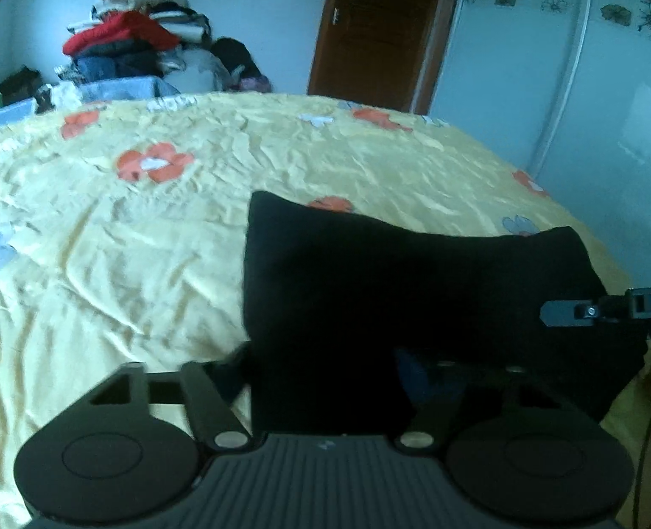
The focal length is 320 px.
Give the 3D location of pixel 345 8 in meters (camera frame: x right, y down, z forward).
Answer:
(0.149, -1.939, 1.799)

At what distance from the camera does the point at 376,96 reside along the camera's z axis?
233.7cm

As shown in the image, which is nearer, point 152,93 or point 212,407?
point 212,407

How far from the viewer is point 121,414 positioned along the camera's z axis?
58mm

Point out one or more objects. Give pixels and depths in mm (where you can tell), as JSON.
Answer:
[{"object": "brown door", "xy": [372, 45], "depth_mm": 2040}, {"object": "yellow flowered bedspread", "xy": [117, 265], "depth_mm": 183}, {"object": "black pants", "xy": [393, 286]}]

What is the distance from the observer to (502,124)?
91.5 centimetres

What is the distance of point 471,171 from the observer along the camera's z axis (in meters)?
0.435

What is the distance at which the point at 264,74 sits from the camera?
2057 millimetres

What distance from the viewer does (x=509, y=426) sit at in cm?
5.6

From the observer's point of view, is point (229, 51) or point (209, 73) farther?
point (229, 51)

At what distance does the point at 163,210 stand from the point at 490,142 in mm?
1134

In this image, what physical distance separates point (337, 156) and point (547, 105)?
823 mm

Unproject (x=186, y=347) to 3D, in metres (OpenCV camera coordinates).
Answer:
(-0.074, 0.044, 0.152)

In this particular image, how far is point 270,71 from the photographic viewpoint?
205.6 cm

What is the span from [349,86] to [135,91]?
1933 millimetres

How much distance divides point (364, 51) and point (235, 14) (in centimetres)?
103.6

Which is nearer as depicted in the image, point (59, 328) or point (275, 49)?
point (59, 328)

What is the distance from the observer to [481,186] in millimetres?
398
